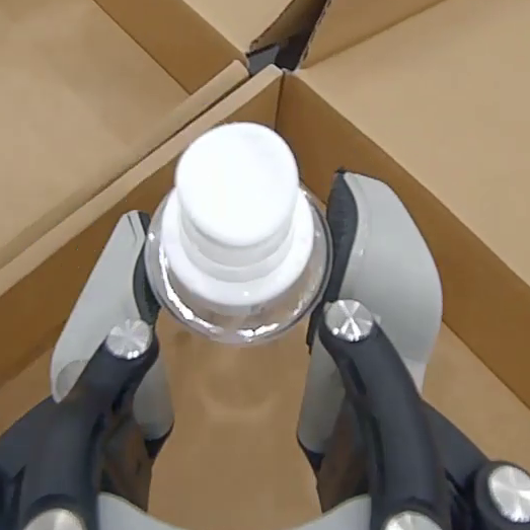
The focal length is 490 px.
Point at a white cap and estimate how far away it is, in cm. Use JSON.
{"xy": [238, 217], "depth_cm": 8.2}
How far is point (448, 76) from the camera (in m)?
0.223
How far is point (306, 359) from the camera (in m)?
0.226
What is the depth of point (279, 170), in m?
0.084
